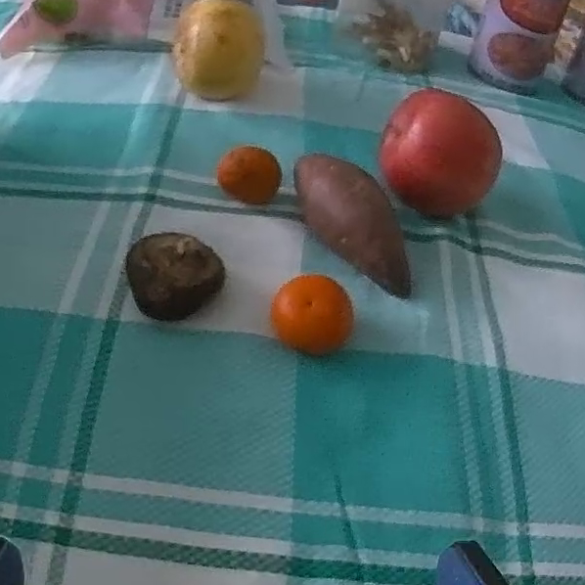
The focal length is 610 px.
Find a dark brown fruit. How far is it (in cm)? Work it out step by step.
Pixel: (175, 275)
Endpoints: (130, 291), (219, 256)
Apparent span = sqrt((219 - 130)^2 + (291 - 256)^2) = 96 px
Actual span: about 4.0 cm
Depth = focal length * actual span / apparent span = 610 * 4.0 / 96 = 25.4 cm
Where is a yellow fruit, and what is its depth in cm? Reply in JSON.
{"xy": [219, 47], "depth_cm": 31.6}
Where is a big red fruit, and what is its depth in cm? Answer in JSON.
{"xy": [439, 153], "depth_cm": 26.3}
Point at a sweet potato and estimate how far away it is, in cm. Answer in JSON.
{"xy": [351, 223], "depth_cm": 26.1}
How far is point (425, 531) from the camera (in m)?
0.207
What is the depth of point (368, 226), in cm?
25.9
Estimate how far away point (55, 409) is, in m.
0.228
